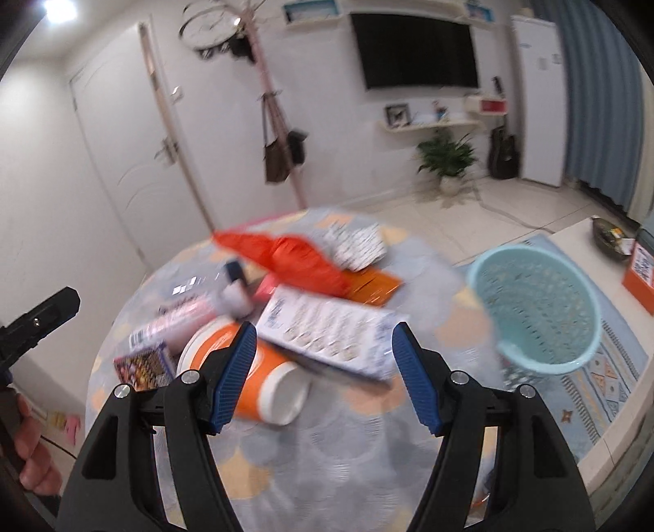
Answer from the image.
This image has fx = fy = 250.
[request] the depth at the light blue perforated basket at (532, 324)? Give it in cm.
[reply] 40.4 centimeters
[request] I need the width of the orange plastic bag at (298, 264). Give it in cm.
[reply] 4.0 centimeters
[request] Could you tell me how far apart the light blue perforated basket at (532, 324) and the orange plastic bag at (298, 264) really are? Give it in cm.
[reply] 52.7 centimeters
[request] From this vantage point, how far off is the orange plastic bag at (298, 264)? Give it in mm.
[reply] 212 millimeters
